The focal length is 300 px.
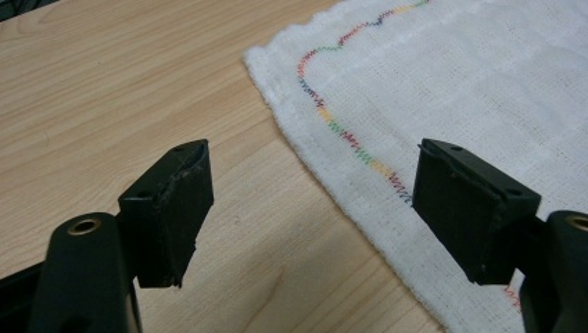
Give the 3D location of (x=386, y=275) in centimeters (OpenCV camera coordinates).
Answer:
(3.9, 4.6, 12.7)

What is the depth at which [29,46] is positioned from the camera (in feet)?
0.626

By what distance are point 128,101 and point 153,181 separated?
119 millimetres

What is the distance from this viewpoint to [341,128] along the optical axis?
162mm

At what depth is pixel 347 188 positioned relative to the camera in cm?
14.6

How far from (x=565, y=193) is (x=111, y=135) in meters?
0.231

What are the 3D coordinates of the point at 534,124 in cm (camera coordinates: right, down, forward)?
(13.1, -2.3, 16.3)

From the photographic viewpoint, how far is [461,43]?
192mm

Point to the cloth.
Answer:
[470, 89]

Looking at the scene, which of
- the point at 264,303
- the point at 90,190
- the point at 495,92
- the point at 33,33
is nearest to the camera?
the point at 264,303

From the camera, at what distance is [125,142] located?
15.8 cm

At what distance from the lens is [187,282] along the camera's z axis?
12.6cm

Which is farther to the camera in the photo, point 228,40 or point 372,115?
point 228,40

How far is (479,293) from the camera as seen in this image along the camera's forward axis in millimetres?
124

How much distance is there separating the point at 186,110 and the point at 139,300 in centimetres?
9.7

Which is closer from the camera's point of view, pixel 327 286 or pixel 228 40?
pixel 327 286

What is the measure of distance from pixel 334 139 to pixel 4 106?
186 millimetres

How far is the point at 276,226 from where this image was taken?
13.7cm
